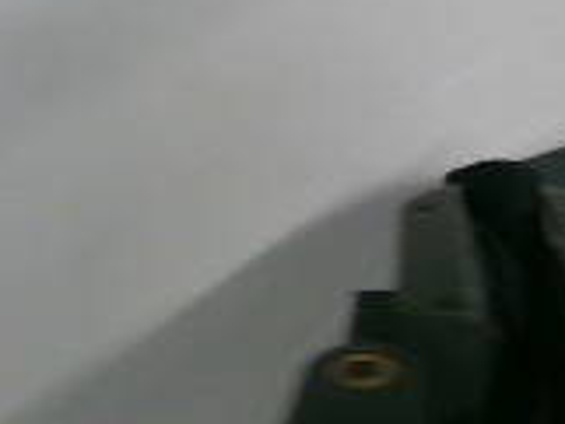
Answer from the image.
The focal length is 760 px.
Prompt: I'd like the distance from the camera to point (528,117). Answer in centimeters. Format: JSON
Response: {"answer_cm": 13.0}

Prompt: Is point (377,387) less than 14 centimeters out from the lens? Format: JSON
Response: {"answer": true}

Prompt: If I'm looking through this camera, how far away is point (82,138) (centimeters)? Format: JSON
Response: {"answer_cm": 11.7}

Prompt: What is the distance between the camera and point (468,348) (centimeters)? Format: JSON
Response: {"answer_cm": 7.5}

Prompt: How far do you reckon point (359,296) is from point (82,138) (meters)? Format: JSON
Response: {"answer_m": 0.046}

